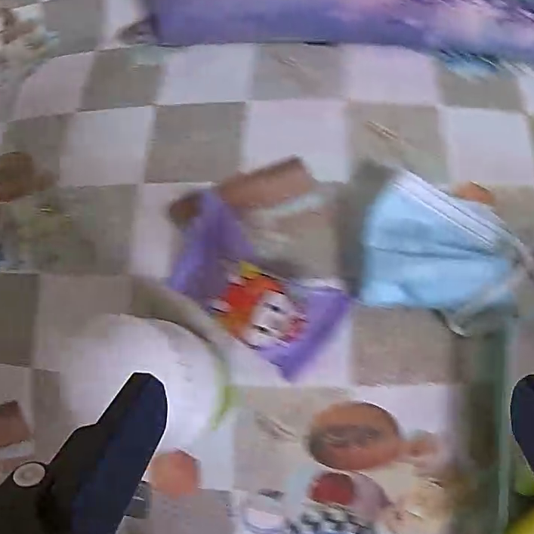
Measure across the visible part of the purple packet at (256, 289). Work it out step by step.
True size ≈ 9.5 cm
Endpoints: (185, 236), (324, 341)
Size in pixels = √((324 − 185)² + (341 − 236)²) = 174 px
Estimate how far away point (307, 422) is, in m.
0.242
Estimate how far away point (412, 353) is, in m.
0.256
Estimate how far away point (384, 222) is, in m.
0.256
